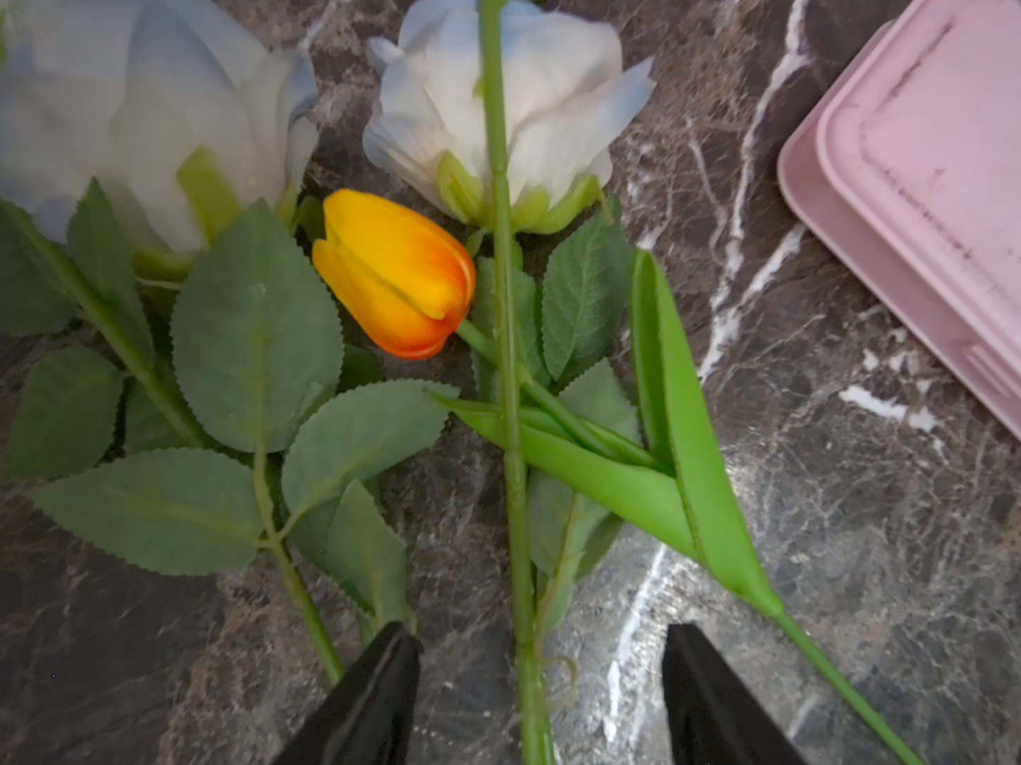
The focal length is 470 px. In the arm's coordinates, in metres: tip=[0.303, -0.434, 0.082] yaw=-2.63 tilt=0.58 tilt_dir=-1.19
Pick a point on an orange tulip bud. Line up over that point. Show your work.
Orange tulip bud: at (396, 271)
Where the gripper would land: (528, 583)
Gap right in the image ≈ -0.034 m
Gap up in the image ≈ 0.078 m
Image right, in the arm's axes = (cos(yaw), sin(yaw)) = (cos(-2.63), sin(-2.63)) = (-0.872, -0.490)
Image up, in the arm's axes = (-sin(yaw), cos(yaw)) = (0.490, -0.872)
Move = gap right * image right + gap up * image up = -0.034 * (-0.872, -0.490) + 0.078 * (0.490, -0.872) = (0.068, -0.051) m
Goal = tip + move = (0.303, -0.434) + (0.068, -0.051) = (0.371, -0.485) m
Distance to move = sqrt(0.068^2 + (-0.051)^2) = 0.085 m
Lined up already (within 0.02 m)? 0.085 >= 0.02, so no
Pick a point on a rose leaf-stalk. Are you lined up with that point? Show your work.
Rose leaf-stalk: at (297, 587)
Where the gripper would land: (528, 583)
Gap right in the image ≈ -0.064 m
Gap up in the image ≈ 0.000 m
Image right, in the arm's axes = (cos(yaw), sin(yaw)) = (cos(-2.63), sin(-2.63)) = (-0.872, -0.490)
Image up, in the arm's axes = (-sin(yaw), cos(yaw)) = (0.490, -0.872)
Move = gap right * image right + gap up * image up = -0.064 * (-0.872, -0.490) + 0.000 * (0.490, -0.872) = (0.056, 0.031) m
Goal = tip + move = (0.303, -0.434) + (0.056, 0.031) = (0.359, -0.403) m
Distance to move = sqrt(0.056^2 + 0.031^2) = 0.064 m
Lined up (within 0.02 m)? 0.064 >= 0.02, so no
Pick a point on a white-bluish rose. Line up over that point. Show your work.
White-bluish rose: at (510, 95)
Where the gripper would land: (528, 583)
Gap right in the image ≈ -0.006 m
Gap up in the image ≈ 0.119 m
Image right, in the arm's axes = (cos(yaw), sin(yaw)) = (cos(-2.63), sin(-2.63)) = (-0.872, -0.490)
Image up, in the arm's axes = (-sin(yaw), cos(yaw)) = (0.490, -0.872)
Move = gap right * image right + gap up * image up = -0.006 * (-0.872, -0.490) + 0.119 * (0.490, -0.872) = (0.064, -0.101) m
Goal = tip + move = (0.303, -0.434) + (0.064, -0.101) = (0.367, -0.535) m
Distance to move = sqrt(0.064^2 + (-0.101)^2) = 0.120 m
Lined up already (within 0.02 m)? 0.120 >= 0.02, so no
